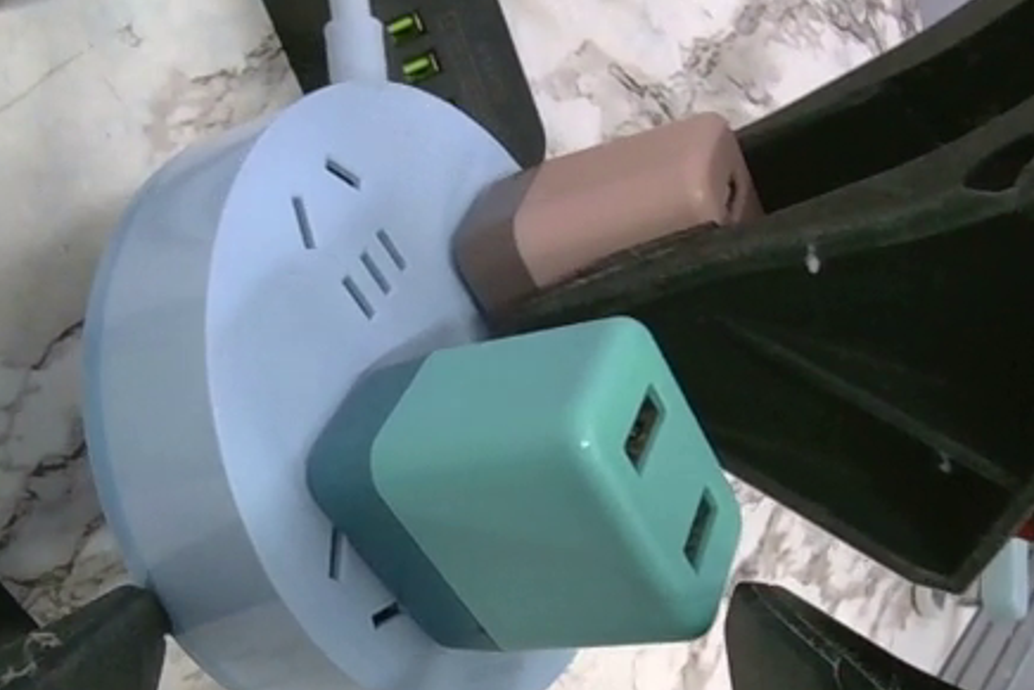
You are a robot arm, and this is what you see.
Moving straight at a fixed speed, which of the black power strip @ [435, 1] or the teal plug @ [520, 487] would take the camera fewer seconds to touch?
the teal plug

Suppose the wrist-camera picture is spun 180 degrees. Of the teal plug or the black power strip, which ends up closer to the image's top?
the teal plug

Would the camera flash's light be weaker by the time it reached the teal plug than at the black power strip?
no

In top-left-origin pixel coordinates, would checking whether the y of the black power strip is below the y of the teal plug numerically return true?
yes

